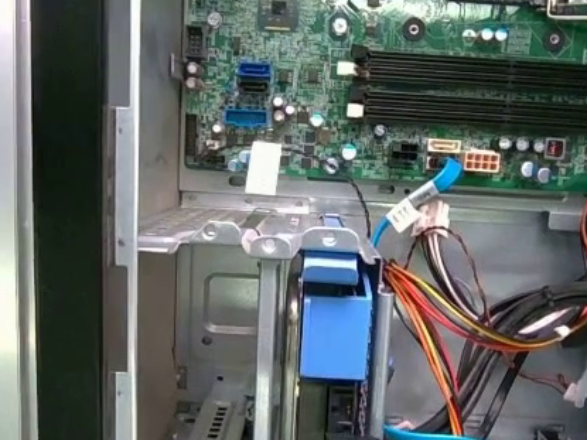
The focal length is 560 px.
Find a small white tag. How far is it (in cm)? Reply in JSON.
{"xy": [262, 178], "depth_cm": 24.2}
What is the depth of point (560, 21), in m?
0.29
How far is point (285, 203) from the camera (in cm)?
31.1
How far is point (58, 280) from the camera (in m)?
0.15
